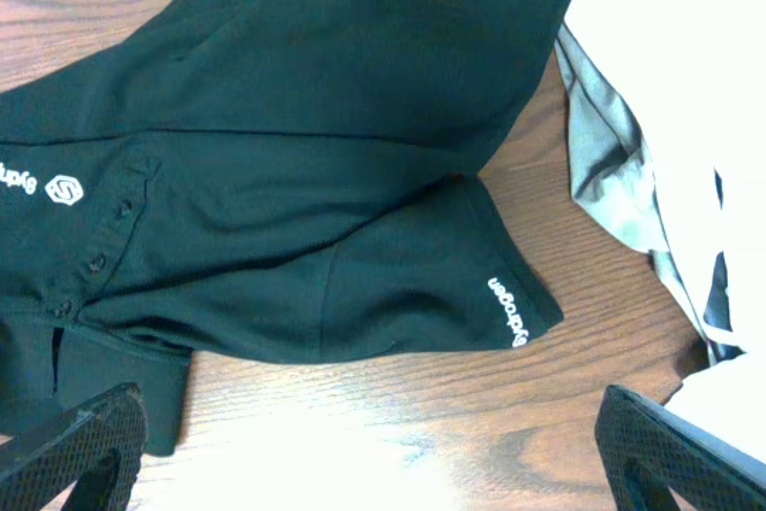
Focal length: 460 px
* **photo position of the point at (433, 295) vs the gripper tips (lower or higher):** higher
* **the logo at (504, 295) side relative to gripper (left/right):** right
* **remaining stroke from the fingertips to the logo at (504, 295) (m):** 0.20
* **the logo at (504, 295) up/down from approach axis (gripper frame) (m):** down 0.08
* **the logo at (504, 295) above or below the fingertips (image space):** above
